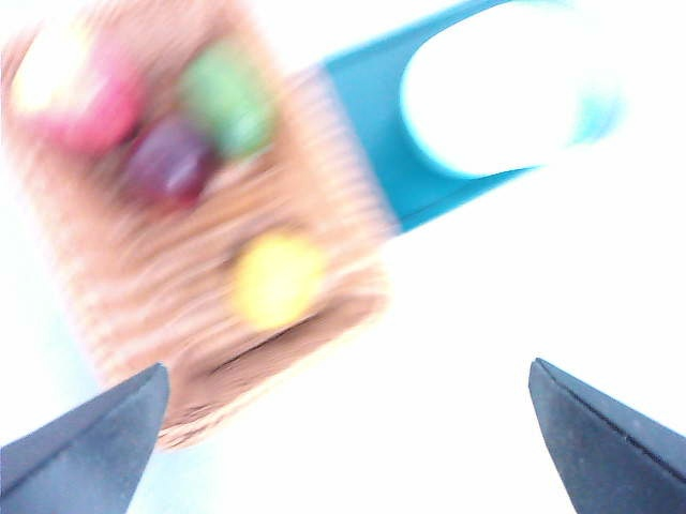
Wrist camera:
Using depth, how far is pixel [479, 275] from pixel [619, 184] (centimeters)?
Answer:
16.6 cm.
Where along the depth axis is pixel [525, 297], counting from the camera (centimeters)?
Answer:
41.9 cm.
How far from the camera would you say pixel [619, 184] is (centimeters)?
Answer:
45.4 cm.
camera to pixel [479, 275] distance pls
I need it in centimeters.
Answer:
41.7 cm.
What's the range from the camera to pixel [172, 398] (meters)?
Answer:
0.345 m.
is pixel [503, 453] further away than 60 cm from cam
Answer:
No.
